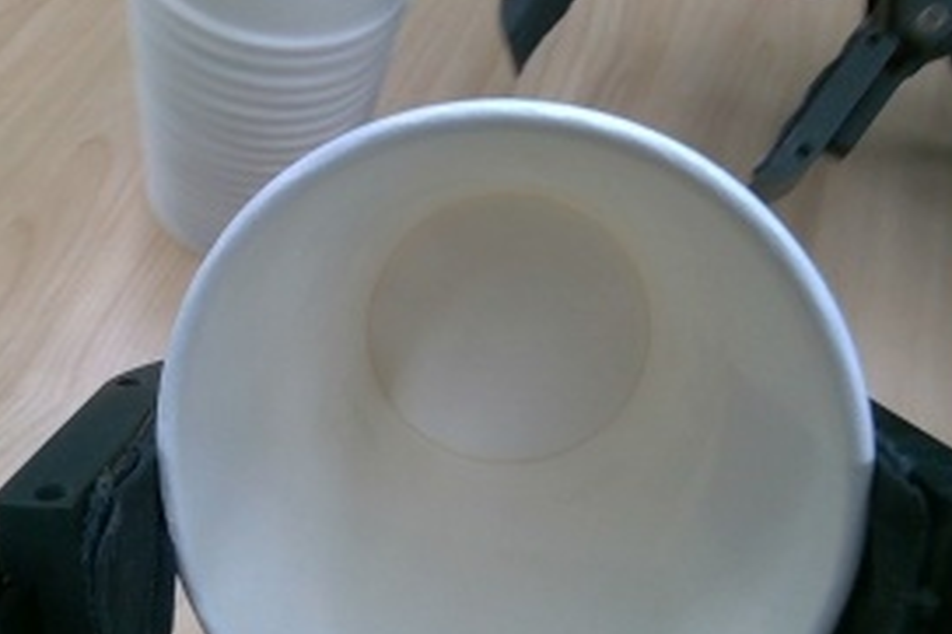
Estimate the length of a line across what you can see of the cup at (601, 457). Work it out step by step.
Actual size ~ 7.2 cm
Opposite edges: (162, 457), (869, 457)
Apparent size = 869 - 162 = 707 px
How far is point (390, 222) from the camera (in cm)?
11.1
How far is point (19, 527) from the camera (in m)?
0.067
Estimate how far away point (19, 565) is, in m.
0.068
